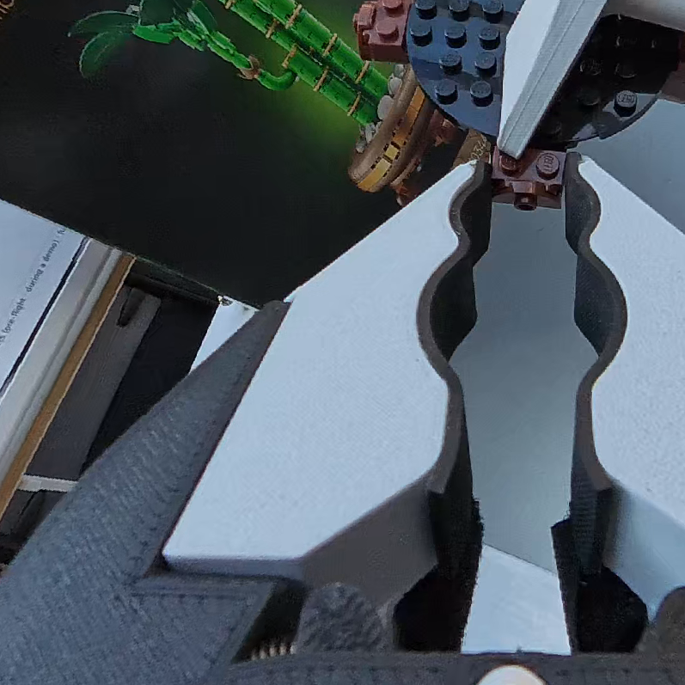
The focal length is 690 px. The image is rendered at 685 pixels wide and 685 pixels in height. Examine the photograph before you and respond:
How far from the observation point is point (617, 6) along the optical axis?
0.125m

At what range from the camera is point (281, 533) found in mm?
74

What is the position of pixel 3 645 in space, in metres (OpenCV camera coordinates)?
(-0.026, 0.024, 0.073)

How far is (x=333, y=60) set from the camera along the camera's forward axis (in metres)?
0.315

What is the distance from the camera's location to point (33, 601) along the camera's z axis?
0.075 metres

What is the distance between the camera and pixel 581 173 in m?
0.115

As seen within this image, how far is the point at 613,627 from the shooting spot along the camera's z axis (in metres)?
0.218

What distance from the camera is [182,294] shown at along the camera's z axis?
1.363 meters

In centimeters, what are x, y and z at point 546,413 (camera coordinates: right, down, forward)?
(8.7, 2.9, 28.4)

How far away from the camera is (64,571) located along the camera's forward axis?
77mm

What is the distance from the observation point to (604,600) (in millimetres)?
224
